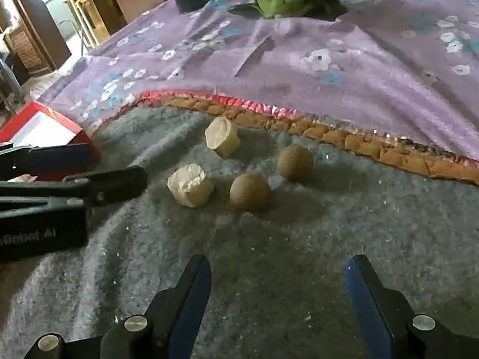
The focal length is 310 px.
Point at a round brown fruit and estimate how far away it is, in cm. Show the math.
Pixel: (295, 163)
Opposite edges: (278, 157), (312, 169)
Apparent size = sqrt((312 - 278)^2 + (169 - 157)^2) = 36 px
Actual size: about 2.0 cm
Distance = focal length * actual size / apparent size = 310 * 2.0 / 36 = 17.2 cm
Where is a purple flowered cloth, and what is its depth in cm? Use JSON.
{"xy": [410, 88], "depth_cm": 21.2}
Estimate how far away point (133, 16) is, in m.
1.47
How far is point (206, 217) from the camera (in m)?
0.18
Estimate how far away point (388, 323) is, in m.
0.07
